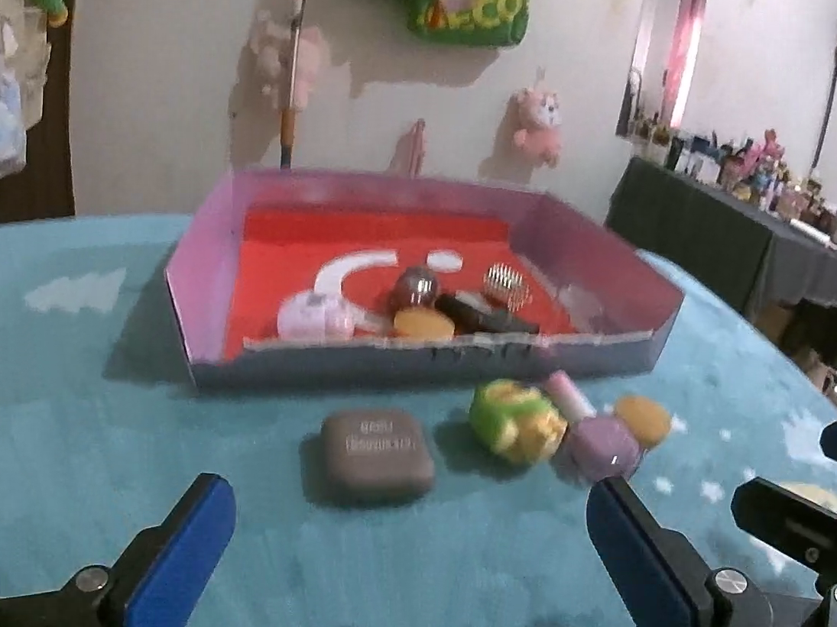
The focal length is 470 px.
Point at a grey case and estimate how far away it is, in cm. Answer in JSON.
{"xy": [378, 457], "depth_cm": 19.7}
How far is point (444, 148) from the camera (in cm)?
134.0
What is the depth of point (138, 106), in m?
1.061
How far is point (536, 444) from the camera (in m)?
0.209
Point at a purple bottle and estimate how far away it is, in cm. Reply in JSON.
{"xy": [600, 446], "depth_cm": 22.1}
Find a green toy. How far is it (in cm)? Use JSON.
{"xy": [516, 421], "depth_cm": 21.3}
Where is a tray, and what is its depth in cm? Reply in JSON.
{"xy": [413, 364], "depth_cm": 24.9}
